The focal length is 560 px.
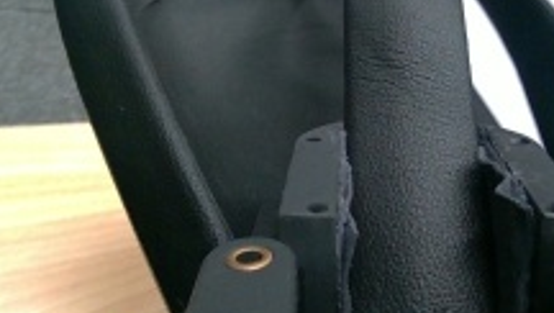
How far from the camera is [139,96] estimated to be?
0.104 metres

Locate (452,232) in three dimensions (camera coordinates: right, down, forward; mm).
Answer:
(29, 12, 88)

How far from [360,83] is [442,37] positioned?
0.073 ft

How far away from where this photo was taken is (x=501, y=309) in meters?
0.082

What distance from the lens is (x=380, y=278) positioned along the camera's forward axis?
0.086 m

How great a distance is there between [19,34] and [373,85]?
1200mm

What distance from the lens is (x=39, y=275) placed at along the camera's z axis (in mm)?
309

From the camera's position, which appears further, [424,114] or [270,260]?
[424,114]

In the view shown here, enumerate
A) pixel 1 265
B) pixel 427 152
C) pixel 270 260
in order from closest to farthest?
pixel 270 260, pixel 427 152, pixel 1 265

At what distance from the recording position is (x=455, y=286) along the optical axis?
84 millimetres

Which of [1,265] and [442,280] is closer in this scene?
[442,280]

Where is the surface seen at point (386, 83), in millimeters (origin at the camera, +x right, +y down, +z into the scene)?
(21, -14, 104)

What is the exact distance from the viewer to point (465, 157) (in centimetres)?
9.6

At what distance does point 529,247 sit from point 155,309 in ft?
0.891

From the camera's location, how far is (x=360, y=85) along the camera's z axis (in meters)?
0.106

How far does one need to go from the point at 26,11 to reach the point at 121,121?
4.024 ft

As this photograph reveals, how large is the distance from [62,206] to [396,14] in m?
0.266

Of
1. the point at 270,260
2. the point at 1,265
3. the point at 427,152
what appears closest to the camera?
the point at 270,260

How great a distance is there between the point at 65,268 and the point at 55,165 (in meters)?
0.064

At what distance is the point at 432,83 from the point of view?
10.4 cm

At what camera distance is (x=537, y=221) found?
0.238 feet

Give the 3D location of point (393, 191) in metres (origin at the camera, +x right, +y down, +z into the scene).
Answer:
(0.020, 0.006, 0.093)
